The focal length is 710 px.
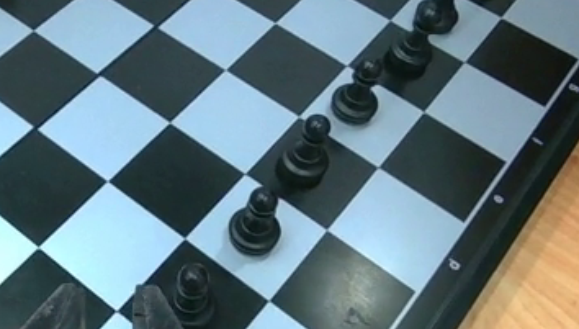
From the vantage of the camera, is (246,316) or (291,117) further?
(291,117)

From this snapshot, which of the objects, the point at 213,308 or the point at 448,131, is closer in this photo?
the point at 213,308

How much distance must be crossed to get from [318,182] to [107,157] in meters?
0.069

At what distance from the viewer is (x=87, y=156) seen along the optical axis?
0.734 ft

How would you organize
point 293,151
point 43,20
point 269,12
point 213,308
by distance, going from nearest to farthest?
point 213,308 → point 293,151 → point 43,20 → point 269,12

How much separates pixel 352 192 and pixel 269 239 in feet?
0.122

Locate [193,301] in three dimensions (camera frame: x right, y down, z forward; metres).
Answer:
(-0.026, 0.038, 0.190)

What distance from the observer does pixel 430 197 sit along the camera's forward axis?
242 mm

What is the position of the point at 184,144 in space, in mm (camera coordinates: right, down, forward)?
(-35, -7, 234)

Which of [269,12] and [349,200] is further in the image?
[269,12]

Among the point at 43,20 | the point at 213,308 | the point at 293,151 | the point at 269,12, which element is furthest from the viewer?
the point at 269,12

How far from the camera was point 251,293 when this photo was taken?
208 mm

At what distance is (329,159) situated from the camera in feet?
0.795

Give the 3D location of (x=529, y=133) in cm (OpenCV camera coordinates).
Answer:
(8.0, -1.0, 26.6)

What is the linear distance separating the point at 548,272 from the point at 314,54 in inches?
4.28

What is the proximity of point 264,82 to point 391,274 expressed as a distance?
0.266ft

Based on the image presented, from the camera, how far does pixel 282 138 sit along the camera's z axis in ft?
0.799

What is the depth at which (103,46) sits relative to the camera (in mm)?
252

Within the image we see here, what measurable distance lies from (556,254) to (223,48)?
0.135 metres

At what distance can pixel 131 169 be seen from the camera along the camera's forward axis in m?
0.224

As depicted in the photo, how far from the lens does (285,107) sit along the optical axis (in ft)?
0.824

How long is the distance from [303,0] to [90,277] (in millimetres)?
142

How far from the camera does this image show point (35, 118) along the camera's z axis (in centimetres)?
22.8
